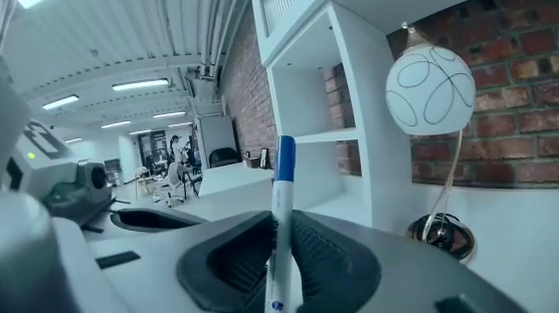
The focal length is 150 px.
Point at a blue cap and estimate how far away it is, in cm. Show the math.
Location: (285, 162)
Opposite edges: (284, 180), (287, 136)
Size in the image = √((287 − 284)² + (180 − 136)²) = 44 px
True size ≈ 3.6 cm
Distance = focal length × true size ÷ size in the image = 150 × 3.6 ÷ 44 = 12.3 cm
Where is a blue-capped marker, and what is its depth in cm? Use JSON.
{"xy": [278, 274], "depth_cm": 9.4}
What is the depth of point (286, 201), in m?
0.109
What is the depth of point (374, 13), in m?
0.248
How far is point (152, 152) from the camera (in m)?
3.296
